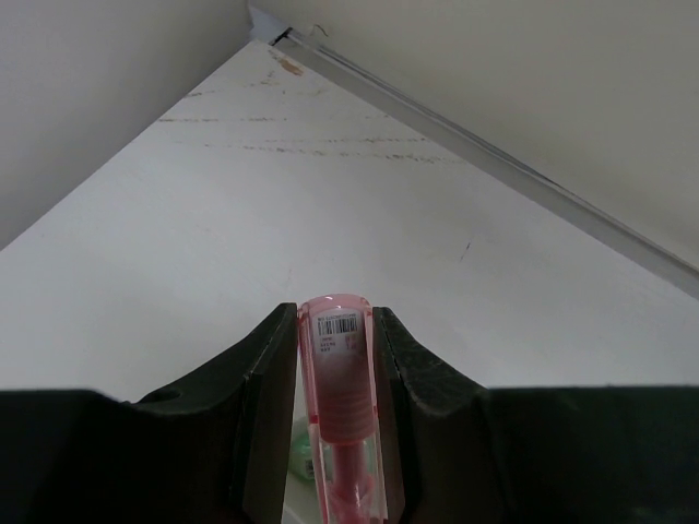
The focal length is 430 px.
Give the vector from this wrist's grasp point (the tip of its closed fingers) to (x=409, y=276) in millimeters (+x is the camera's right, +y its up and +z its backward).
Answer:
(47, 10, -161)

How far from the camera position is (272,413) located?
88mm

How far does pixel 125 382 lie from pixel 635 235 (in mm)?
385

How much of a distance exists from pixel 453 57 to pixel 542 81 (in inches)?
2.79

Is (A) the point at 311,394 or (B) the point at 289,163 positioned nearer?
(A) the point at 311,394

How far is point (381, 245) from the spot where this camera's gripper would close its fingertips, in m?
0.179

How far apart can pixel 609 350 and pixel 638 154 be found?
128mm

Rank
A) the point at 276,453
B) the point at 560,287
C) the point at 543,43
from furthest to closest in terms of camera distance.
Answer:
the point at 560,287
the point at 543,43
the point at 276,453

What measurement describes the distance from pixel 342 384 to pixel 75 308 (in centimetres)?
27.8

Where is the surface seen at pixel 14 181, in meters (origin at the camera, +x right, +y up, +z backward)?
(-0.295, 0.075, -0.369)

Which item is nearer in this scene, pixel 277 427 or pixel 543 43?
pixel 277 427

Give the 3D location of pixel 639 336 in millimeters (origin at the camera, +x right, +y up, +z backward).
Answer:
(191, -46, -281)

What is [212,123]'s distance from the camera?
0.383 meters

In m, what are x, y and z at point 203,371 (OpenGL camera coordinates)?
(-0.031, -0.022, -0.089)

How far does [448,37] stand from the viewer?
0.306 metres

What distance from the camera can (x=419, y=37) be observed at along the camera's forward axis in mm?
325

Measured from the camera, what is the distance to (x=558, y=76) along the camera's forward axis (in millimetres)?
267

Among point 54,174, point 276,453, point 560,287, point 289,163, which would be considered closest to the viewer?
point 276,453

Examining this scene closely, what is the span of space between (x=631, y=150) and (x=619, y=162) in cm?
1.4

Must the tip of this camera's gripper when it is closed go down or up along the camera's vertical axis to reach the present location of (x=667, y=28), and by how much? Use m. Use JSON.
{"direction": "up", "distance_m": 0.132}

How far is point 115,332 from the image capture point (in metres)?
0.313

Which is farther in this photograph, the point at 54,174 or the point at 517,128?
the point at 54,174

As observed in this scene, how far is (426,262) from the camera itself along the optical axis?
31.4cm

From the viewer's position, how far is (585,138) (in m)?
0.288

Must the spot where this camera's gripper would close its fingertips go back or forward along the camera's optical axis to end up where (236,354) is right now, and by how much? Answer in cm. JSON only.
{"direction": "back", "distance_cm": 5.0}

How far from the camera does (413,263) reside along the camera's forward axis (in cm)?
31.5

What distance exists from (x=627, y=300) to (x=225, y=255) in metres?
0.291
